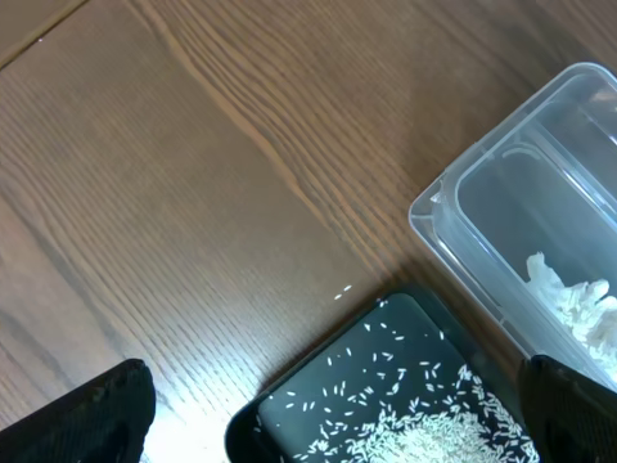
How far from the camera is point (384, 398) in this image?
1.065ft

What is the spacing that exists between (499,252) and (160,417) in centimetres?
30.5

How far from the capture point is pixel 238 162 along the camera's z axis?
35.9 centimetres

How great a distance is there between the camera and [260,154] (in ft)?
1.177

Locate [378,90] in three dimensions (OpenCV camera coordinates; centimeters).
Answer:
(6.1, -12.1, 35.7)

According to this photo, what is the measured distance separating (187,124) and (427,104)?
0.208 meters

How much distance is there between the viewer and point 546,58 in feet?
1.144

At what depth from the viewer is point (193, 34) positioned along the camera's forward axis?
0.375m

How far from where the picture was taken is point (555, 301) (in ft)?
1.007

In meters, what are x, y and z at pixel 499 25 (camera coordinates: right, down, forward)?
(0.168, -0.181, 0.355)

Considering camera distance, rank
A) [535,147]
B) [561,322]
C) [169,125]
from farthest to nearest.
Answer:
[169,125] → [535,147] → [561,322]

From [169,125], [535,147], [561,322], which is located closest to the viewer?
[561,322]

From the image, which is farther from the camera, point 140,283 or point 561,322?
point 140,283

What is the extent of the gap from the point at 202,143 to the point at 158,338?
6.58 inches

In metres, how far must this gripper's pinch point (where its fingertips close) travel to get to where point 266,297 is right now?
0.254

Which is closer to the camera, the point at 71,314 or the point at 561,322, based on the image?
the point at 561,322

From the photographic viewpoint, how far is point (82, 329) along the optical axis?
1.161 ft

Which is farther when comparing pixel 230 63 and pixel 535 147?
pixel 230 63

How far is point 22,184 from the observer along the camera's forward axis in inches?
14.64

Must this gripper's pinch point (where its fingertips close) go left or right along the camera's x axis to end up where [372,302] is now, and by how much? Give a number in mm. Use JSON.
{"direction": "right", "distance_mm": 47}

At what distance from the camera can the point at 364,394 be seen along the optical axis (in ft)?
1.070

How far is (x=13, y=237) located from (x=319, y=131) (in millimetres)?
276

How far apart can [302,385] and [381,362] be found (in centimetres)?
6.5

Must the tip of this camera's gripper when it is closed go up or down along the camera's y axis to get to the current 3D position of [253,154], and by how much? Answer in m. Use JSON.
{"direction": "up", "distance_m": 0.099}

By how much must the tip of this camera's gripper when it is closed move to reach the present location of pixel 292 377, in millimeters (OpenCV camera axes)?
(-17, 82, 237)

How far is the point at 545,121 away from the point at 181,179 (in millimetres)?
313

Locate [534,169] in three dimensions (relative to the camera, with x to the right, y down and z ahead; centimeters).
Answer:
(19.0, -5.2, 33.9)
